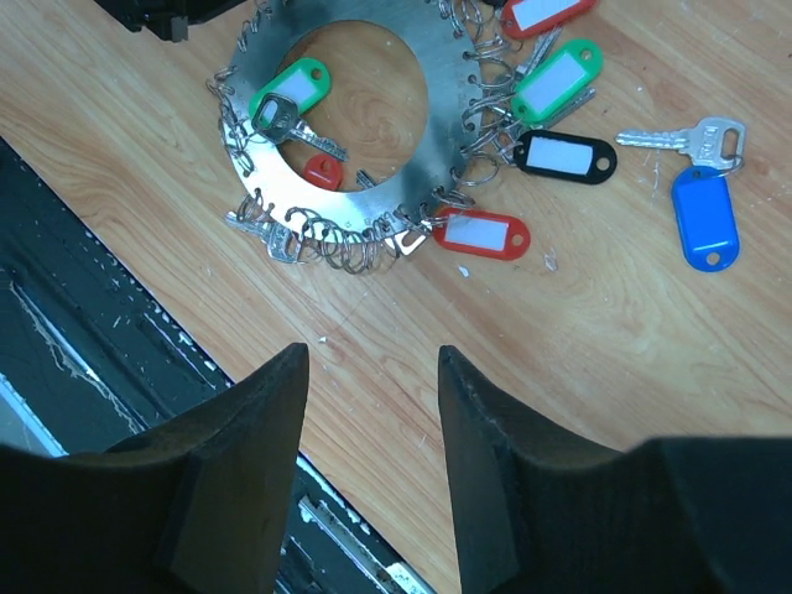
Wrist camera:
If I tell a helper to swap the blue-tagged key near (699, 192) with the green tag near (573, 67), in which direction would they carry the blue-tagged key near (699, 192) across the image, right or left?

left

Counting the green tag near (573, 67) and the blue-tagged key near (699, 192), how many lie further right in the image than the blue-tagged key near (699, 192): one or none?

none

